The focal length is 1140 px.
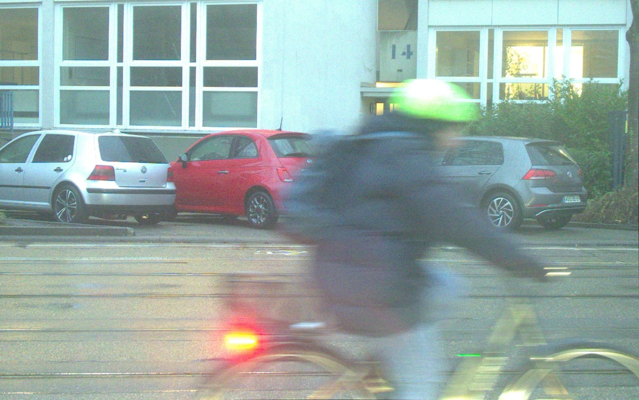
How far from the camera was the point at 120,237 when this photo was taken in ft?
49.4

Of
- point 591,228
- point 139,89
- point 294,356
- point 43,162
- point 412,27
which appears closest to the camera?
point 294,356

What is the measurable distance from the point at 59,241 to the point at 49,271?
11.9 feet

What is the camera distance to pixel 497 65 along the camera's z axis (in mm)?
30270

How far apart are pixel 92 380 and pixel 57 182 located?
10.4m

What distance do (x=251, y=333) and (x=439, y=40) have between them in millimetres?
27374

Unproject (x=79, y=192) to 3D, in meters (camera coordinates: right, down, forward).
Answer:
(-3.41, -0.04, 16.36)

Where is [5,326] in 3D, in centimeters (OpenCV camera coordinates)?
(-227, 94, 831)

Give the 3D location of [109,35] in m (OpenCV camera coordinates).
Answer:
(-5.18, -3.97, 28.40)

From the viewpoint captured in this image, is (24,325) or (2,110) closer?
(24,325)

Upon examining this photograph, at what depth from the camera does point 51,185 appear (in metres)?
16.9

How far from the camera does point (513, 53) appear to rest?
3011 cm

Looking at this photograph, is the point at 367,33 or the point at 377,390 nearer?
the point at 377,390

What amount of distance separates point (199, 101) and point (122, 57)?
2.13 meters

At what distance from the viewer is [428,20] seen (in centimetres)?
3554

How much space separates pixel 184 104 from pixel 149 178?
31.3 ft

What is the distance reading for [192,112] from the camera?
25.5 metres

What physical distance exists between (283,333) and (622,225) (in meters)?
15.4

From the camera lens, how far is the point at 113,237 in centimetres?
1504

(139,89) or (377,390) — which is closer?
(377,390)

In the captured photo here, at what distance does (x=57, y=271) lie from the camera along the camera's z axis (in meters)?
11.3

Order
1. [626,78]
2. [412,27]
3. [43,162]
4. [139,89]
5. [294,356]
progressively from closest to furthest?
[294,356] → [43,162] → [139,89] → [626,78] → [412,27]

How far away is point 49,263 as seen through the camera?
1209cm
